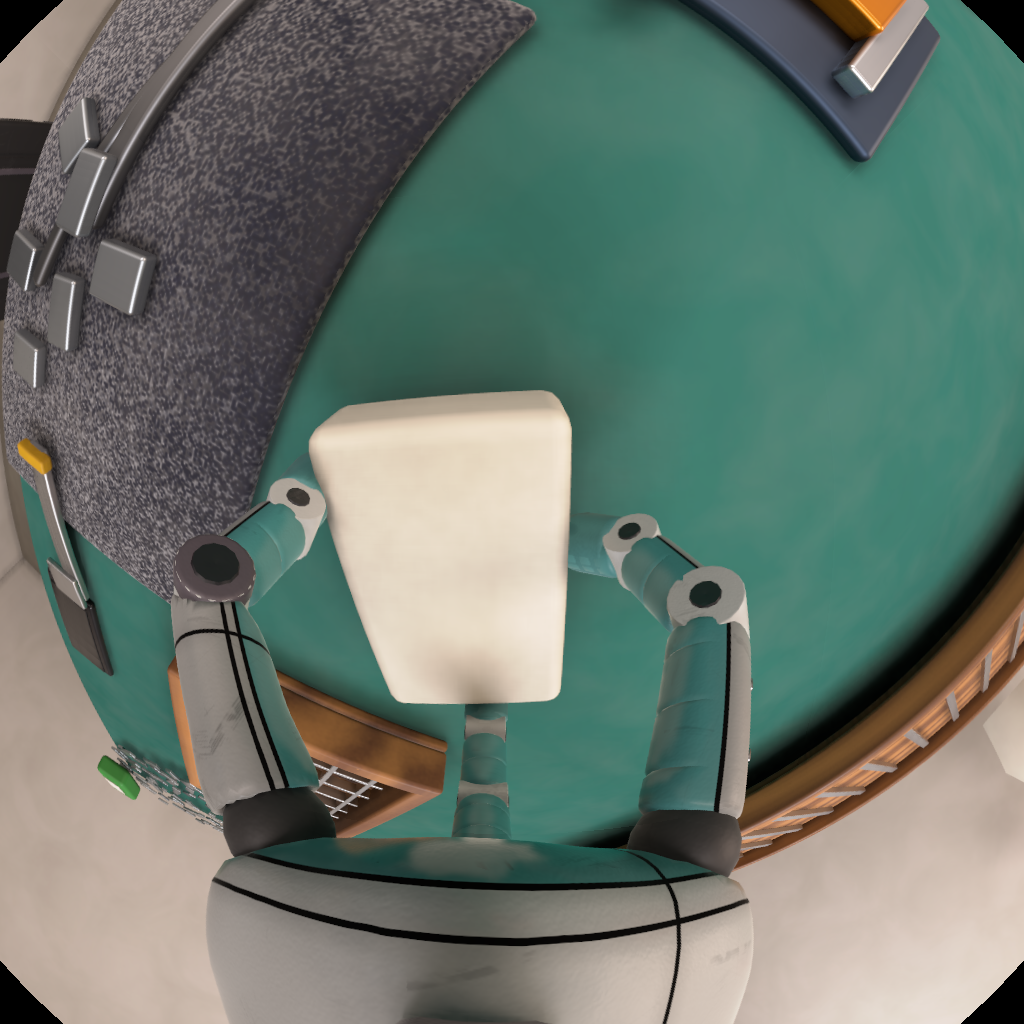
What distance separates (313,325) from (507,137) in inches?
3.02

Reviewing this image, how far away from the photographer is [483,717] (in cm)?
12.9

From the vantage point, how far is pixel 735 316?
0.103 m

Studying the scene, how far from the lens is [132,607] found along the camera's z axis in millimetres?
170

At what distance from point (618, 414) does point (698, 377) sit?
1.13 inches

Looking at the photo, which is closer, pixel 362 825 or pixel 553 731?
pixel 553 731

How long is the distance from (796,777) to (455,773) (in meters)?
0.256

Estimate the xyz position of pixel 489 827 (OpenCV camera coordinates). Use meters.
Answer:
(-0.006, 0.080, 0.083)

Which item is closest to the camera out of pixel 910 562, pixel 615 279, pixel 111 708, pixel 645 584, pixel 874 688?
pixel 645 584

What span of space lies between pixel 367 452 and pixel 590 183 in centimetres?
9.3

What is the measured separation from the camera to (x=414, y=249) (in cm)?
9.5

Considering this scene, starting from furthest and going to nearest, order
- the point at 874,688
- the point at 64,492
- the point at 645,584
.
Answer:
the point at 874,688
the point at 64,492
the point at 645,584

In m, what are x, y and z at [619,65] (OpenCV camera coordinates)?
(0.031, -0.127, 0.063)

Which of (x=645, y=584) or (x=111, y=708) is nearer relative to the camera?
(x=645, y=584)

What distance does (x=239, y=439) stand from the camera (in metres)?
0.114

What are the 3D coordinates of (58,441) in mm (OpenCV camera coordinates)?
(-218, -34, 107)

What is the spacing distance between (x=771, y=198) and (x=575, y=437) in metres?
0.104

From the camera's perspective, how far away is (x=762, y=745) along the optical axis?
245 millimetres

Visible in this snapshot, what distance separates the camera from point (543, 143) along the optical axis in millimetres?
79

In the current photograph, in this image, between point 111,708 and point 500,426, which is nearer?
point 500,426

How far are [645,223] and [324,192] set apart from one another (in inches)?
3.48

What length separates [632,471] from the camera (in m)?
0.130

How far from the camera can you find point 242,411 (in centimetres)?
10.9
